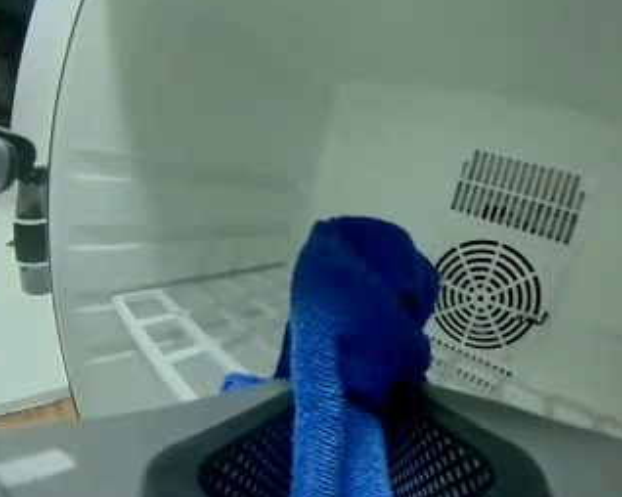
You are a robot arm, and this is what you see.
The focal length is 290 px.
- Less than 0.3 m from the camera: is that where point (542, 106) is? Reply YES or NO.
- YES
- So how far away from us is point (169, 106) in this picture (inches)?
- 6.2 in
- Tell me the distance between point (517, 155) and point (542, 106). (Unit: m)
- 0.037 m
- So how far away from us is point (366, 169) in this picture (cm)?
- 24.1 cm
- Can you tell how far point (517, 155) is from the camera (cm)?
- 16.6 cm
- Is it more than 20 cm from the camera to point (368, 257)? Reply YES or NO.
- NO
